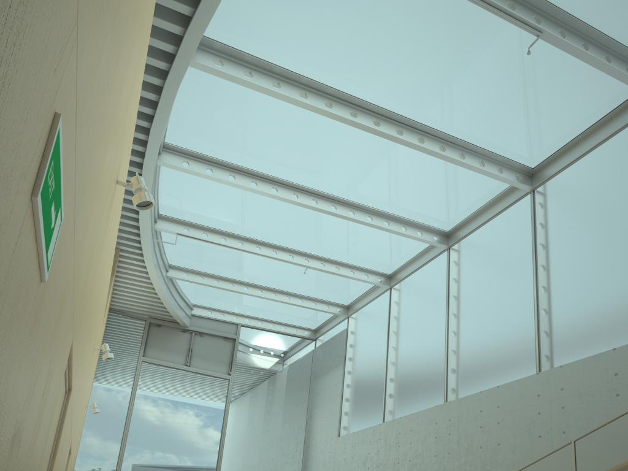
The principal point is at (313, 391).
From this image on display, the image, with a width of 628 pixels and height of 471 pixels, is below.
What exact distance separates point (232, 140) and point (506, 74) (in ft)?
10.4

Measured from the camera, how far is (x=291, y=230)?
841cm

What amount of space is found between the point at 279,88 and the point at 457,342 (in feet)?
13.3

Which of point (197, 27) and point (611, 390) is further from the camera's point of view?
point (611, 390)

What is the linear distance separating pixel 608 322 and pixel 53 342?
5.43 meters

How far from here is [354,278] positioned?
9.48 m

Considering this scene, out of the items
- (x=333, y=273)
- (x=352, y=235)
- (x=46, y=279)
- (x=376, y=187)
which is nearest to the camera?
(x=46, y=279)

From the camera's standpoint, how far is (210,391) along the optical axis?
450 inches

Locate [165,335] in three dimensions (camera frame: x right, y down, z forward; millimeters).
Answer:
(-3236, -1212, 11337)

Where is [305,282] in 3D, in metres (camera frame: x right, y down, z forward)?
(-0.18, -2.15, 10.25)

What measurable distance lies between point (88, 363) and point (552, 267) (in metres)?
5.27

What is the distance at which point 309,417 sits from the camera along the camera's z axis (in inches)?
477

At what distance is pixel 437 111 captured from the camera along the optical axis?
5.81 meters

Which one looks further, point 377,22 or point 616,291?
point 616,291

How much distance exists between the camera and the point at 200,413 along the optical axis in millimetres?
11234

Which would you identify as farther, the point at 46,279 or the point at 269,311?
the point at 269,311

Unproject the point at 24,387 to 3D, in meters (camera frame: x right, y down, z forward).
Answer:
(-0.60, -0.01, 1.09)

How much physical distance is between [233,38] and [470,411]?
5046 millimetres

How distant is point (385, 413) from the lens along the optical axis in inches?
357

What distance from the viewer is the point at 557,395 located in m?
5.71

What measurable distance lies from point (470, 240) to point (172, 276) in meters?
5.40

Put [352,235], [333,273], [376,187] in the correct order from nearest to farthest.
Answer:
[376,187]
[352,235]
[333,273]

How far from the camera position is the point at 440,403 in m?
7.68
